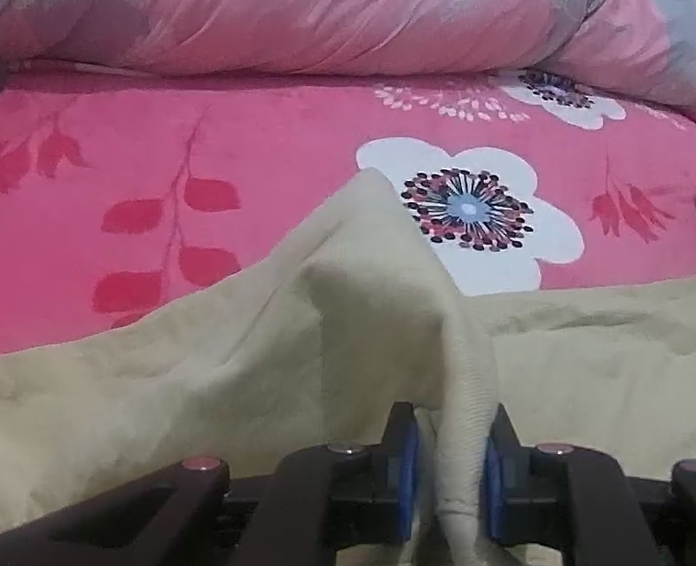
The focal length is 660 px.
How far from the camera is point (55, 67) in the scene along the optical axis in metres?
0.638

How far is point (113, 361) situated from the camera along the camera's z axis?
35.3 centimetres

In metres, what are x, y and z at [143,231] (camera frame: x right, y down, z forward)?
(-0.156, -0.038, 0.485)

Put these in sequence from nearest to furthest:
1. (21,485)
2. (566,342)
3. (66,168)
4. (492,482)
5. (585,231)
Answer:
(492,482), (21,485), (566,342), (66,168), (585,231)

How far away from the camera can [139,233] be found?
18.96 inches

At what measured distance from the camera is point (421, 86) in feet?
2.614

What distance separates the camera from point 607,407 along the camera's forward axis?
1.366 ft

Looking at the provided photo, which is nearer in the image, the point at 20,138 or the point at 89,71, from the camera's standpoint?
the point at 20,138

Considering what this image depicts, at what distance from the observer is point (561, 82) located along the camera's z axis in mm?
957

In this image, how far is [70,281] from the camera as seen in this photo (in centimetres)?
42.7

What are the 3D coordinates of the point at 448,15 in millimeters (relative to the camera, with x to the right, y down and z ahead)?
(112, -317, 734)

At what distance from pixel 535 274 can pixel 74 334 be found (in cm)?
37.0

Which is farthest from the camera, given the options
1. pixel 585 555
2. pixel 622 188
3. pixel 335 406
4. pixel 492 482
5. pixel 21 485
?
pixel 622 188

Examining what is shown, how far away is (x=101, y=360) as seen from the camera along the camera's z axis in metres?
0.351

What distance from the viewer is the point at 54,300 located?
0.409m

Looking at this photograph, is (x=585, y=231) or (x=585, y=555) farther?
(x=585, y=231)

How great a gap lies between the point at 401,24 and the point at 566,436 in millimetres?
521

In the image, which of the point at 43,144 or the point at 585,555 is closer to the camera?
the point at 585,555

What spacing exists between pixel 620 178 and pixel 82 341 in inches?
24.79

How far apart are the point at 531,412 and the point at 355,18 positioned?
48.4cm

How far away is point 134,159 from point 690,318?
50.5 cm

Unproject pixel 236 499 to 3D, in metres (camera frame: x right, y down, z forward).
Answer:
(-0.017, 0.032, 0.096)

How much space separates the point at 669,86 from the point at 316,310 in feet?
3.356
